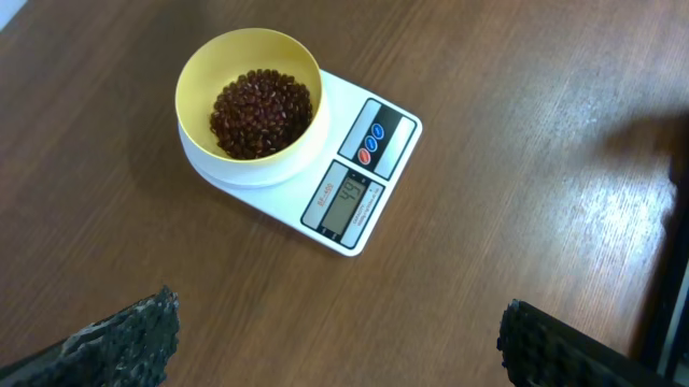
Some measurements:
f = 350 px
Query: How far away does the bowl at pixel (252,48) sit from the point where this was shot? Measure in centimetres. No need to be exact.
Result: ~31 centimetres.
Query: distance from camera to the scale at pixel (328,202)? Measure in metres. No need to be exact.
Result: ~0.32 metres.
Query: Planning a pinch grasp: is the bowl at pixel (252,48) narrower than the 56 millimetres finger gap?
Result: Nope.
